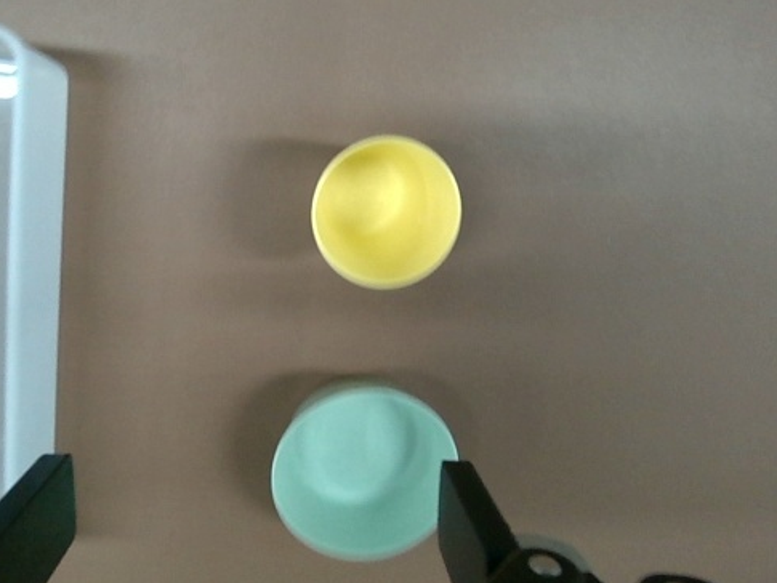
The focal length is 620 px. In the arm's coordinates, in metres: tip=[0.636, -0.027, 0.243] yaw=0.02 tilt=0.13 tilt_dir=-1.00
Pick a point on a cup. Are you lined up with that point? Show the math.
Cup: pixel (385, 213)
Where the gripper would land: (255, 281)
Gap right in the picture ≈ 0.084 m
Gap up in the picture ≈ 0.043 m
Picture right, in the arm's axes = (cos(yaw), sin(yaw)) = (cos(0.02), sin(0.02)) = (1.000, 0.020)
Picture up, in the arm's axes = (-sin(yaw), cos(yaw)) = (-0.020, 1.000)
Move = gap right * picture right + gap up * picture up = 0.084 * (1.000, 0.020) + 0.043 * (-0.020, 1.000) = (0.083, 0.045) m
Target = tip + move = (0.636, -0.027) + (0.083, 0.045) = (0.719, 0.018) m
Length of the move = sqrt(0.083^2 + 0.045^2) = 0.094 m
Lined up (within 0.02 m)? 0.094 >= 0.02, so no
